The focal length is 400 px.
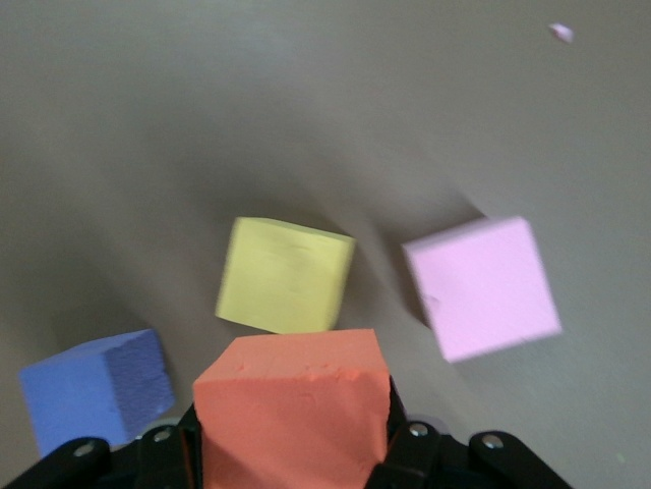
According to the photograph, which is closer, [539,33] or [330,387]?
[330,387]

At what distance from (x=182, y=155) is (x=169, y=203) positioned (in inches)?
1.40

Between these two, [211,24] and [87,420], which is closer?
[87,420]

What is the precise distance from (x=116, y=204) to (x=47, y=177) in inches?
2.34

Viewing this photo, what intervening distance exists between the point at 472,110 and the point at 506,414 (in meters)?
0.202

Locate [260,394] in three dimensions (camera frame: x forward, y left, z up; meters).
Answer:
(0.119, 0.020, -0.045)

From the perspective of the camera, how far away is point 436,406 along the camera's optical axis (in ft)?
0.879

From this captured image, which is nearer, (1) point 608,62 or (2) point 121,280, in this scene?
(1) point 608,62

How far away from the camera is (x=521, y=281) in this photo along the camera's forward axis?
0.198 m

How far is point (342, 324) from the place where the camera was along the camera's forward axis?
273mm

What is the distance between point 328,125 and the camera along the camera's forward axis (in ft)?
0.872

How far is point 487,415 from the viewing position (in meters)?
0.264

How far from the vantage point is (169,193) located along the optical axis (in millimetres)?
283

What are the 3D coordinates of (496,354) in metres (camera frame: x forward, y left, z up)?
(0.261, -0.113, -0.072)

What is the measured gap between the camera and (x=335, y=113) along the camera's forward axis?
0.265 meters

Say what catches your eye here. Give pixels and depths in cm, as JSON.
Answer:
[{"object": "orange block", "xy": [296, 408], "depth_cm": 11.9}]

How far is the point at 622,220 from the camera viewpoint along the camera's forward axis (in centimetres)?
24.6

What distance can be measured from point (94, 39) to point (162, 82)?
62 millimetres
